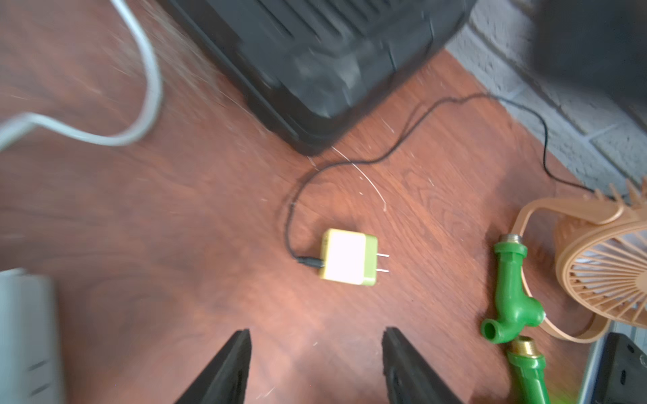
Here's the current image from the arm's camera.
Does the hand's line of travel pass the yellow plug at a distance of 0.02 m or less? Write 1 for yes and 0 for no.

0

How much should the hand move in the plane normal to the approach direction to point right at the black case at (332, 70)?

right: 0.009 m, up: 0.094 m

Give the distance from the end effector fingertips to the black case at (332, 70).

approx. 0.160 m

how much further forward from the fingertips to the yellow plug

approx. 0.096 m

